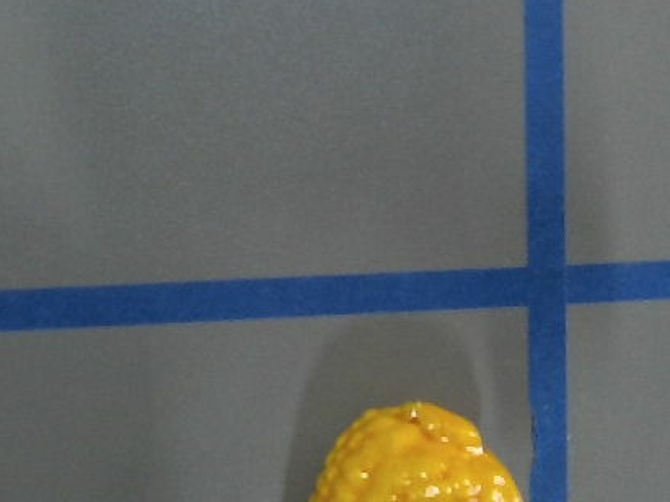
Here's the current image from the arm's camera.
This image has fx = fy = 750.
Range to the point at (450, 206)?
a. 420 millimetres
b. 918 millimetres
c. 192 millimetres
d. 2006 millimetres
c. 192 millimetres
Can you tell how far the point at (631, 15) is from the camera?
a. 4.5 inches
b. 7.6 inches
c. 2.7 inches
b. 7.6 inches
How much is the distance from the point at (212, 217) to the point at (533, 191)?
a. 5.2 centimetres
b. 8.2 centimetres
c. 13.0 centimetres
b. 8.2 centimetres
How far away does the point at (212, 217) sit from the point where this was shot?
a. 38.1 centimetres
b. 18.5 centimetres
b. 18.5 centimetres
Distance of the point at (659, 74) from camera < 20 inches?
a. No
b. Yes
b. Yes
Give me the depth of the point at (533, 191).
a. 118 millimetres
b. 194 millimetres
b. 194 millimetres
